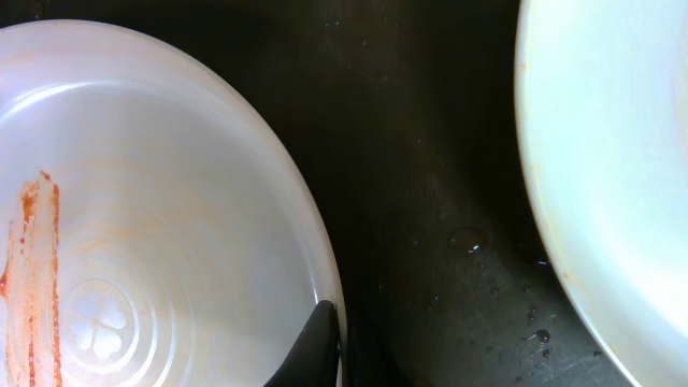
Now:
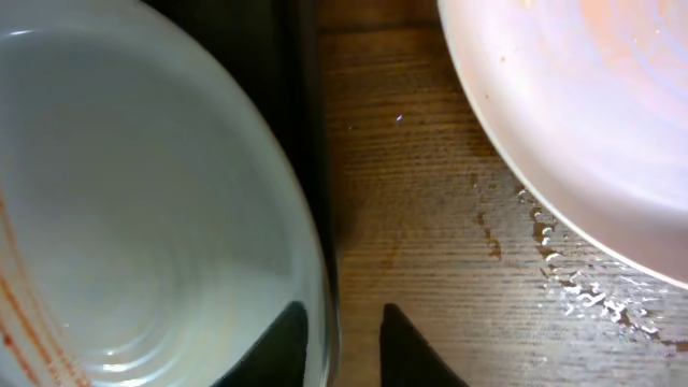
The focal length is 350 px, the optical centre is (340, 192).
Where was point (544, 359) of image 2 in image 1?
out of view
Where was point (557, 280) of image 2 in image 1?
out of view
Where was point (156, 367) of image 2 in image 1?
out of view
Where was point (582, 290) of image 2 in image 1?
out of view
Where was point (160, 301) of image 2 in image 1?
out of view
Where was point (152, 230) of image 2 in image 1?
out of view
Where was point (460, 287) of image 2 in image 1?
out of view
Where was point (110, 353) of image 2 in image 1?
out of view
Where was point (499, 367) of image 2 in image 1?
out of view
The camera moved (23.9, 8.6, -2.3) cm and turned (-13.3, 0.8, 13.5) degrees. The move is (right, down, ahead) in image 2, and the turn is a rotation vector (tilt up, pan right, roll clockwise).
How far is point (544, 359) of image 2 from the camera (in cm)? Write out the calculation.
In image 1: out of view, so can't triangulate
Depth by eye ≈ 11.5 cm
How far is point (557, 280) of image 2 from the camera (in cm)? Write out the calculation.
In image 1: out of view, so can't triangulate
Depth by eye ≈ 10.7 cm
